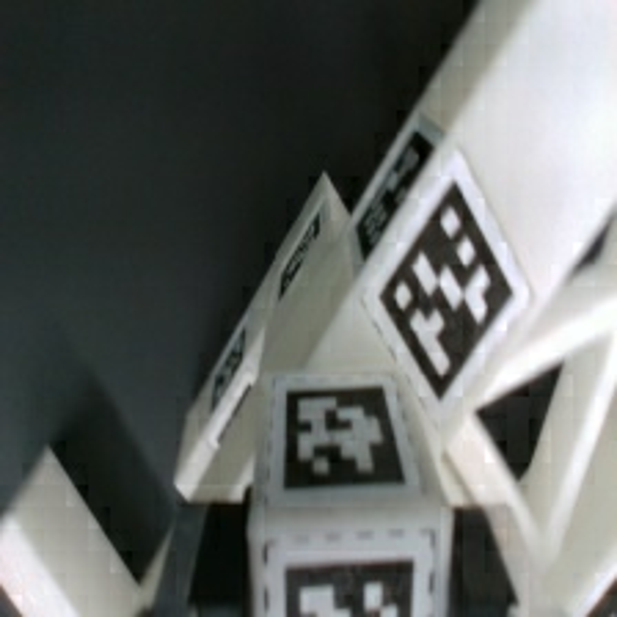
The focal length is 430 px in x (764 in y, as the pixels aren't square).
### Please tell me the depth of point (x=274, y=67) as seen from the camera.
About 17.7 cm

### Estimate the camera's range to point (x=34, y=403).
About 20.6 cm

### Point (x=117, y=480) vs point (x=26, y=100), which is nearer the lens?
Point (x=26, y=100)

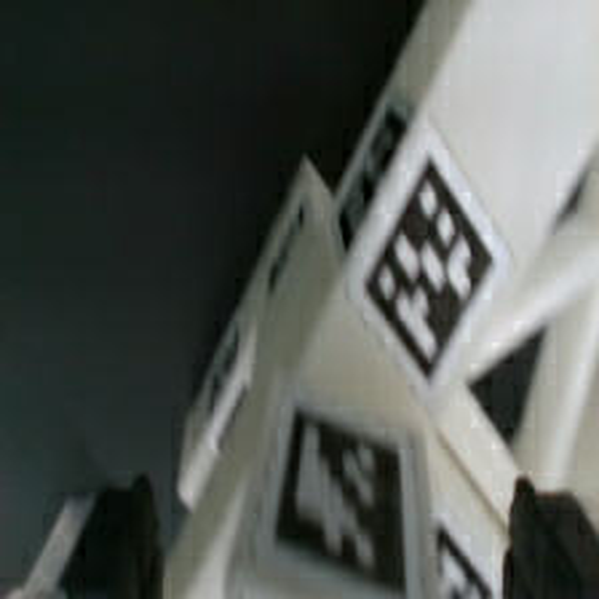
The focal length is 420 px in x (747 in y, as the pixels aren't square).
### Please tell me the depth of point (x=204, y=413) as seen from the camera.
About 18.5 cm

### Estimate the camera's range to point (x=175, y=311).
About 19.3 cm

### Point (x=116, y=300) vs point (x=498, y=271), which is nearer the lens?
Point (x=498, y=271)

